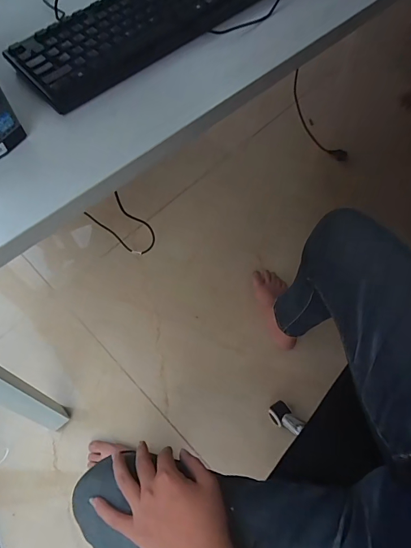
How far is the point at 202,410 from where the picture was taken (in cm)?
99.7

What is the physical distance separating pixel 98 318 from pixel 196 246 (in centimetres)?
38.9

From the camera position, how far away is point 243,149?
1.283m

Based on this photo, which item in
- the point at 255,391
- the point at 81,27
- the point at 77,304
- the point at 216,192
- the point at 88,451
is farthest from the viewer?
the point at 216,192

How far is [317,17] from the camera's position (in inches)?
20.54

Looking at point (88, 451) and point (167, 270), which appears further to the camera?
point (167, 270)

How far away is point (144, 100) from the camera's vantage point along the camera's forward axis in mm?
438

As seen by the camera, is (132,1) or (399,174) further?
(399,174)

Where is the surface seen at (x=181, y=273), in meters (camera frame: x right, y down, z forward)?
(-0.080, 0.001, 1.196)

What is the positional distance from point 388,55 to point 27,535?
162.8 centimetres

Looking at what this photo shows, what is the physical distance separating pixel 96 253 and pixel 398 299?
2.881ft

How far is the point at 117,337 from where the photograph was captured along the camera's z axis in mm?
1079

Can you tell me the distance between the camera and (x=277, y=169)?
1286 mm

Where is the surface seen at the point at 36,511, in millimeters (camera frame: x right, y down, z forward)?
(-408, 573, 861)

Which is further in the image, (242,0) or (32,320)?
(32,320)

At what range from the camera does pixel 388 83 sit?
1.308m

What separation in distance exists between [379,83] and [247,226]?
2.072ft

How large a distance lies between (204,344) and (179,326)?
0.308 feet

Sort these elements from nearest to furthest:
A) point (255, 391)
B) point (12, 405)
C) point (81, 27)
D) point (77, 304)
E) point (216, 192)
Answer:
1. point (81, 27)
2. point (12, 405)
3. point (255, 391)
4. point (77, 304)
5. point (216, 192)

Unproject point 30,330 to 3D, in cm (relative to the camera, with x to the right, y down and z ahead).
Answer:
(-56.8, 18.4, 116.3)

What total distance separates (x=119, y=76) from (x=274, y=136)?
0.951 m

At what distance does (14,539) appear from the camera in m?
0.840

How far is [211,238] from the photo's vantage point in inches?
49.31
